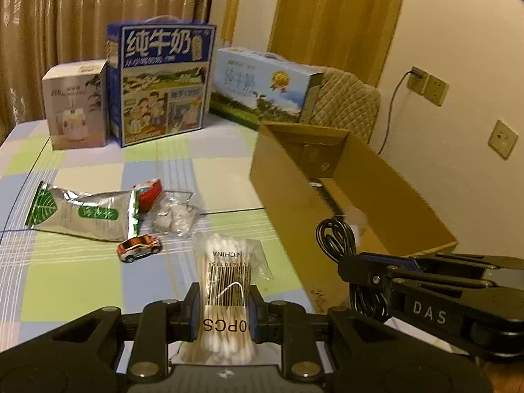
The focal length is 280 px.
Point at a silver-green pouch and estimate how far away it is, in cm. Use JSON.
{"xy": [85, 213], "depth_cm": 37.4}
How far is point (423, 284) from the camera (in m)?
0.107
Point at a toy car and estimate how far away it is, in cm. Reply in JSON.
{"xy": [139, 247], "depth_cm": 36.9}
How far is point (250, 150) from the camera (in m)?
0.646
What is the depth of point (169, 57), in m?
0.494
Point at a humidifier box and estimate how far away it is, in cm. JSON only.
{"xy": [76, 104], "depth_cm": 47.7}
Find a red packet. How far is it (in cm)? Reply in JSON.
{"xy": [149, 189], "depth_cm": 42.4}
